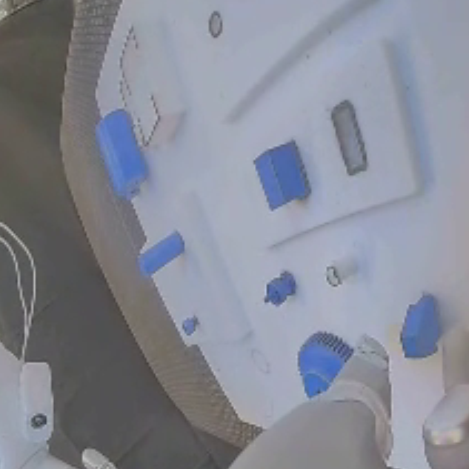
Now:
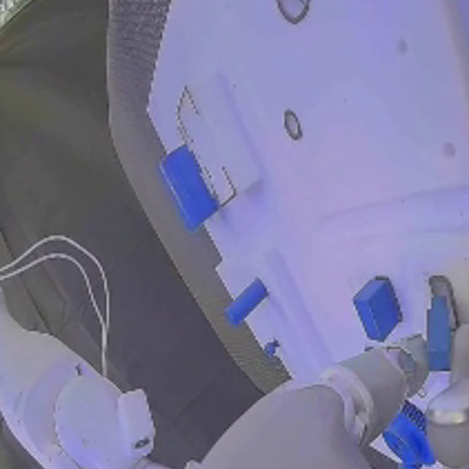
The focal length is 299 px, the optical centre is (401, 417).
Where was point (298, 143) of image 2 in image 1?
[220, 43]
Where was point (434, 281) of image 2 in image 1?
[337, 114]
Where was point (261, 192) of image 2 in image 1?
[185, 128]
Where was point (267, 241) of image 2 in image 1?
[188, 186]
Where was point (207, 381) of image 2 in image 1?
[144, 429]
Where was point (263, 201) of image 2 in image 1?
[186, 138]
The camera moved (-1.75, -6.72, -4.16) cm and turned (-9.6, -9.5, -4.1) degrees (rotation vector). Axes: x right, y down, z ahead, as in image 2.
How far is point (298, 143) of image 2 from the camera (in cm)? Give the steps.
Same point in image 1: (220, 43)
Lens distortion: too large to triangulate
Depth by eye ~ 11.5 cm
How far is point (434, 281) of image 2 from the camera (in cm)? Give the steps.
Same point in image 1: (337, 114)
Lens distortion: too large to triangulate
Depth by eye ~ 12.2 cm
